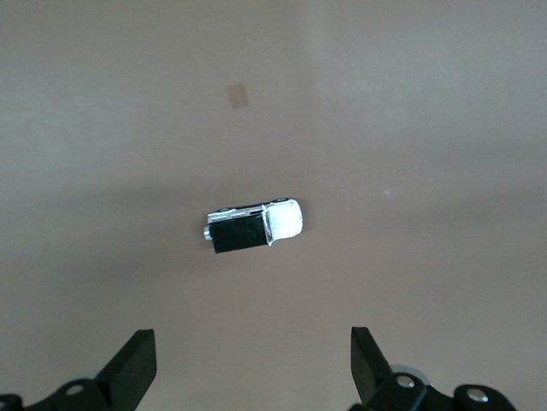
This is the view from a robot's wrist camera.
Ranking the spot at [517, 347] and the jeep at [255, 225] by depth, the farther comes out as the spot at [517, 347].
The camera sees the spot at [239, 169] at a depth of 454 mm.
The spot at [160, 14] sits 403 mm from the camera.
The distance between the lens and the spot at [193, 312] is 503 mm.
